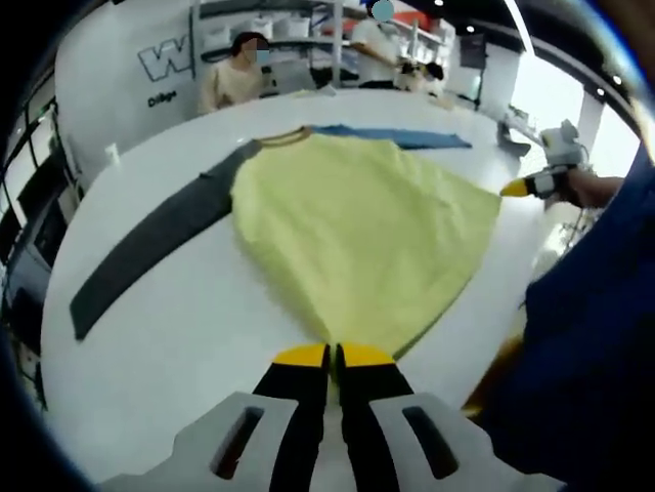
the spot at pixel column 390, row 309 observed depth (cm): 14
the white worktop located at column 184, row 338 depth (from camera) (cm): 12
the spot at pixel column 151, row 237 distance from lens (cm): 19
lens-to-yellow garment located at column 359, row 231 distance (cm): 19
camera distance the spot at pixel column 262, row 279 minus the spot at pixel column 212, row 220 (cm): -5
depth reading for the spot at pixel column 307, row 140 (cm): 32
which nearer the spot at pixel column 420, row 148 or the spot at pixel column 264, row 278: spot at pixel column 264, row 278
